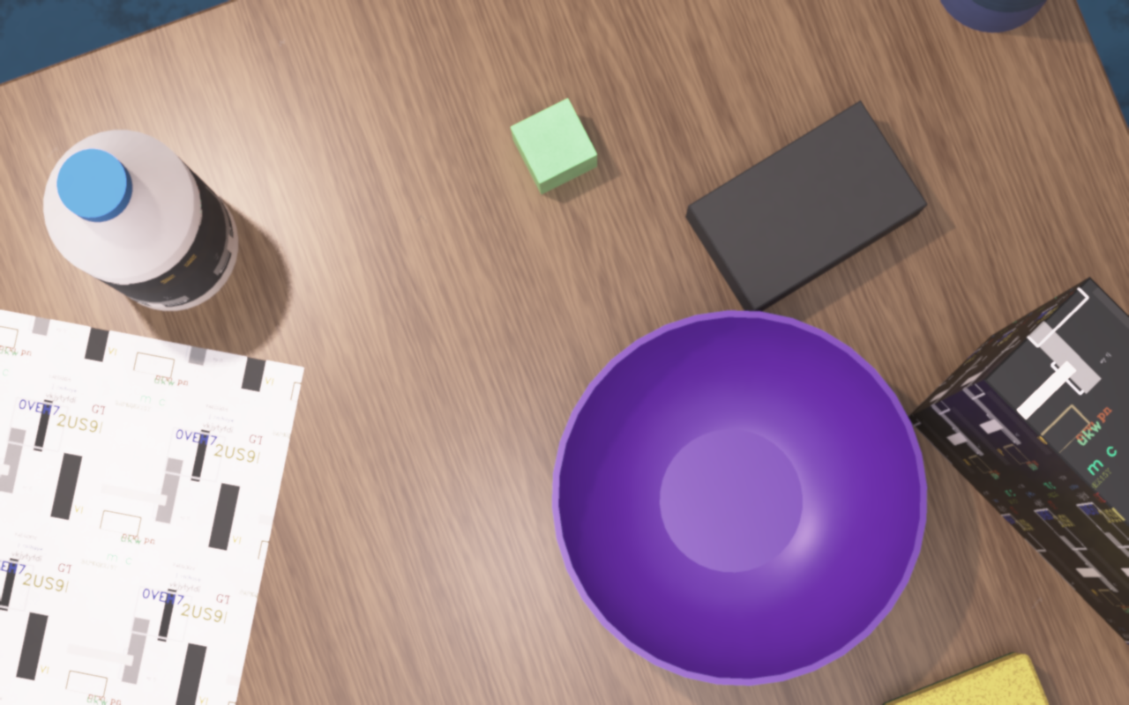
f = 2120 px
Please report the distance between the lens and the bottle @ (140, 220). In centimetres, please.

approximately 93.4 cm

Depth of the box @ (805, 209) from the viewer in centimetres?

approximately 103.8 cm

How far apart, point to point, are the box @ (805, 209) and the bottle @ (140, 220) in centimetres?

approximately 32.3 cm

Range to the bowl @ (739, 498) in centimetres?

approximately 105.6 cm

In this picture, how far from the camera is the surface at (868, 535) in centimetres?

approximately 103.3 cm

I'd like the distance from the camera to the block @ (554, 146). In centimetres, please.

approximately 104.7 cm

